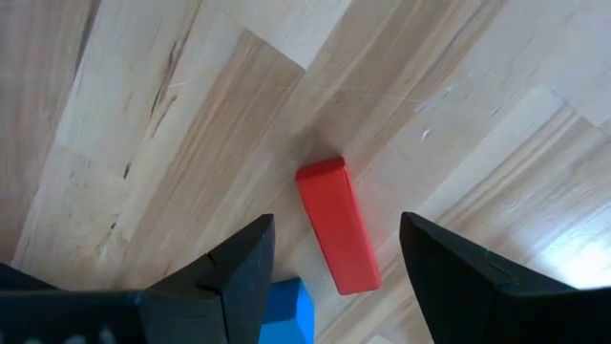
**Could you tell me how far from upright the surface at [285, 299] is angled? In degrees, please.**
2

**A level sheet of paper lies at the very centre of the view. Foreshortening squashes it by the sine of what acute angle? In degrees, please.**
65

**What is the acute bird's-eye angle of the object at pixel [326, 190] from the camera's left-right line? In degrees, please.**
71

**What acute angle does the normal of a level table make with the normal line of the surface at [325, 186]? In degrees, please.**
3

